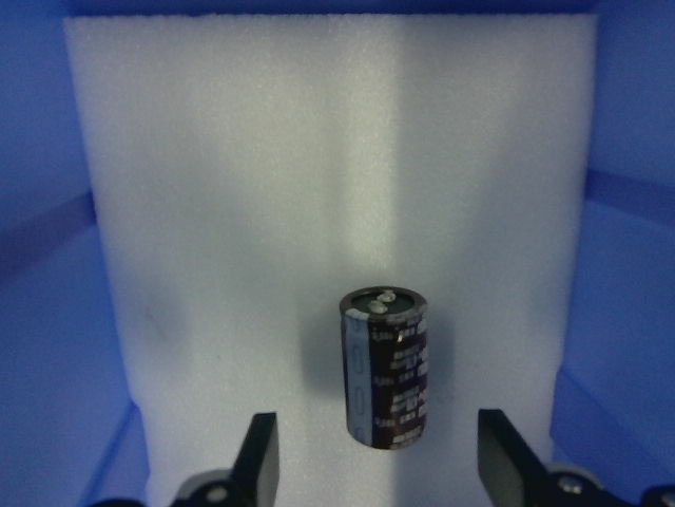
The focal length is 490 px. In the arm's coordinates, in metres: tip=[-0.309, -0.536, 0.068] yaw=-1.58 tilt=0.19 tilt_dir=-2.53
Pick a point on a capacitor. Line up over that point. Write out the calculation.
Capacitor: at (385, 353)
Where the gripper would land: (366, 399)
Error right in the picture ≈ 0.007 m
Error up in the picture ≈ 0.019 m
Picture right, in the arm's axes = (cos(yaw), sin(yaw)) = (cos(-1.58), sin(-1.58)) = (-0.009, -1.000)
Picture up, in the arm's axes = (-sin(yaw), cos(yaw)) = (1.000, -0.009)
Move = error right * picture right + error up * picture up = 0.007 * (-0.009, -1.000) + 0.019 * (1.000, -0.009) = (0.019, -0.007) m
New position = tip + move = (-0.309, -0.536) + (0.019, -0.007) = (-0.290, -0.543) m
Distance to move = sqrt(0.019^2 + (-0.007)^2) = 0.02025 m
Lined up before moving (within 0.02 m)? 0.02025 >= 0.02, so no
